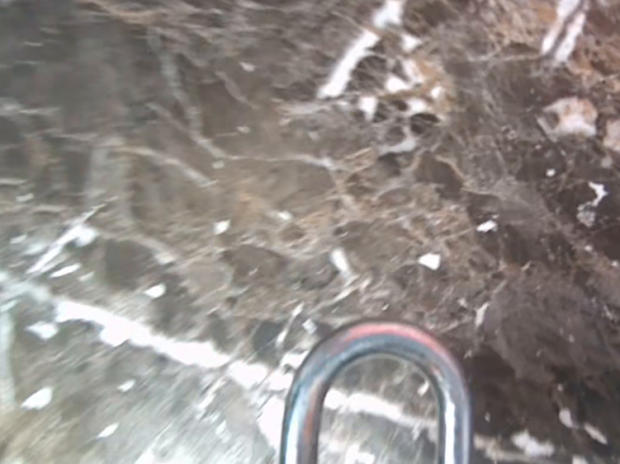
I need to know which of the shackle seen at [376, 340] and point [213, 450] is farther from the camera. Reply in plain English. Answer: Point [213, 450] is farther.
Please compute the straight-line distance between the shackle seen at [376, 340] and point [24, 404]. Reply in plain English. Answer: Around 168 millimetres.
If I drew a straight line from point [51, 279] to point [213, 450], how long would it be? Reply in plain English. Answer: Around 83 millimetres, point to point.
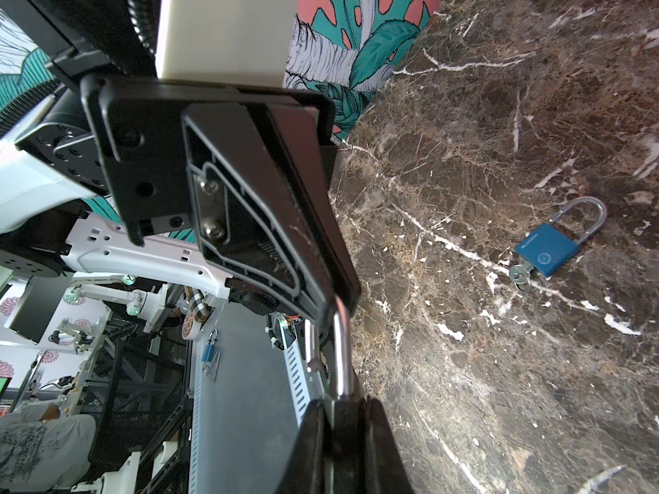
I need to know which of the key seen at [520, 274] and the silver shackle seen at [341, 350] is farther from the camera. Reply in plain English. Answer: The key is farther.
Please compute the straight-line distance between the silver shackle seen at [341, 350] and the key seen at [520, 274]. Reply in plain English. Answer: Around 257 millimetres.
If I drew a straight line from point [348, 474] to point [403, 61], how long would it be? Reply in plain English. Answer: Around 660 millimetres, point to point.
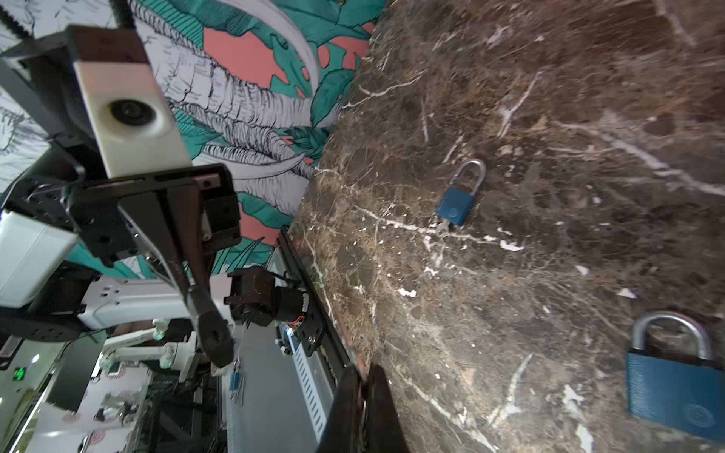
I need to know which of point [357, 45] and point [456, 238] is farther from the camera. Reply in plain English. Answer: Point [357, 45] is farther.
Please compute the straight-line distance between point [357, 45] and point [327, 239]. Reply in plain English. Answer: Around 505 millimetres.
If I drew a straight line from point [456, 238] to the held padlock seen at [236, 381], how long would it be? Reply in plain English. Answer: Around 735 millimetres, point to point.
